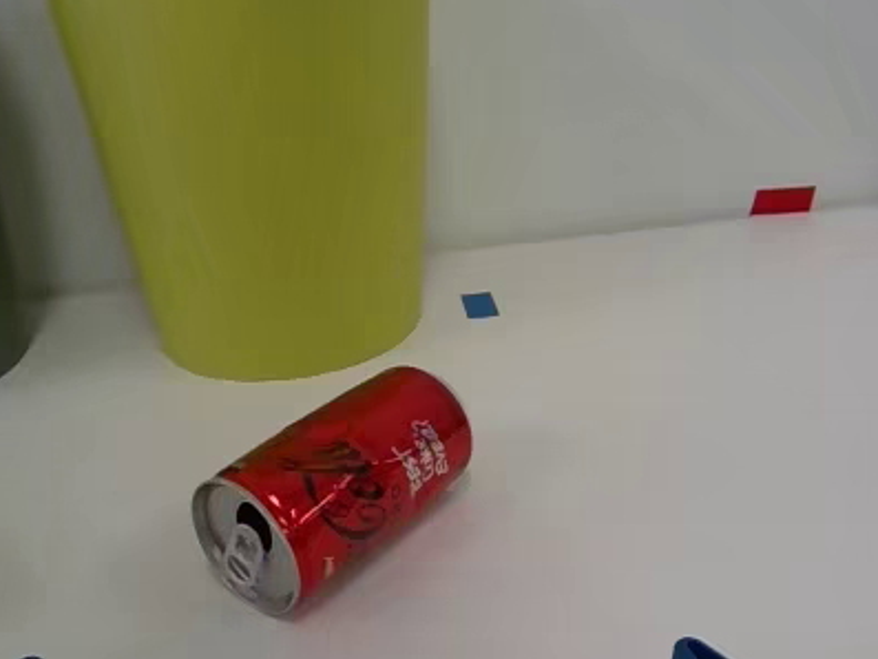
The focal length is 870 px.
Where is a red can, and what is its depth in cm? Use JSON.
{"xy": [297, 511], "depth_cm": 28.2}
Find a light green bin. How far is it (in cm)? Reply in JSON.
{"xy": [255, 102], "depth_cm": 38.2}
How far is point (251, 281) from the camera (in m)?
0.432
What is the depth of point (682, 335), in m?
0.471
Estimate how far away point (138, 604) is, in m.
0.317
